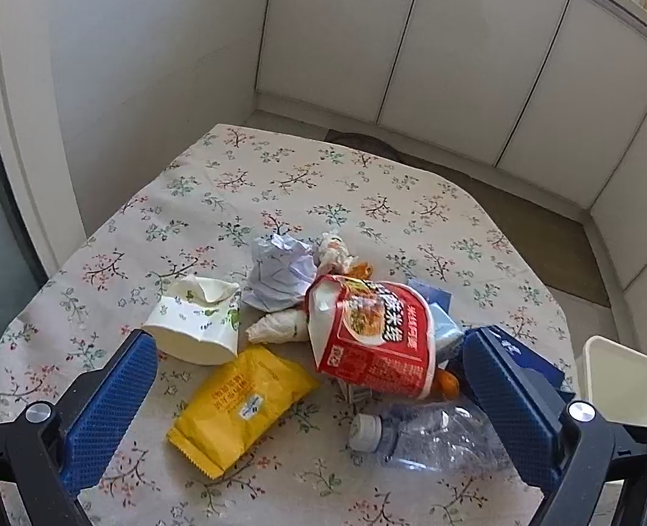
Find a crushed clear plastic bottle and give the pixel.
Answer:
(426,436)

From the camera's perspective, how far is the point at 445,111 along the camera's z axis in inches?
39.42

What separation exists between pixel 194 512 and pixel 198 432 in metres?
0.069

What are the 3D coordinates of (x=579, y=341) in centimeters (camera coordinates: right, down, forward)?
(61.6, 20.4, 74.7)

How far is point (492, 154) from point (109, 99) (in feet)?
3.436

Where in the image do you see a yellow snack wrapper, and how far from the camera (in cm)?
(240, 408), 28.9 cm

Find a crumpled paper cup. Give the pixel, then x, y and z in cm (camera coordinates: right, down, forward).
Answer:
(197, 319), at (-10.8, 5.0, 31.1)

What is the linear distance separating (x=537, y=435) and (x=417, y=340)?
21.6cm

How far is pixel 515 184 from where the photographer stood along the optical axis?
1.109m

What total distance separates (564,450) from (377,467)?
26.4 cm

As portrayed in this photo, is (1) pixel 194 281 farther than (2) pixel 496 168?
No

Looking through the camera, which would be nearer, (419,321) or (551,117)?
(419,321)

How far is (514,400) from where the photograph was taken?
0.081 meters

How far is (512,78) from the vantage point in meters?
0.862

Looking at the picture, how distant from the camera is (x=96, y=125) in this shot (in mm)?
480

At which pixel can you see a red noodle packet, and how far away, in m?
(374, 341), 0.273 m

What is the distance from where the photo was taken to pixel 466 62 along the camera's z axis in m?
0.873

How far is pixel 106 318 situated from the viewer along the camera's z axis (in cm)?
32.5

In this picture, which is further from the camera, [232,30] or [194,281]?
[232,30]

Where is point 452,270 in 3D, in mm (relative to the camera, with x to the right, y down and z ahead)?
(157, 11, 443)

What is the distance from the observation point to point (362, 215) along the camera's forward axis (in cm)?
47.1
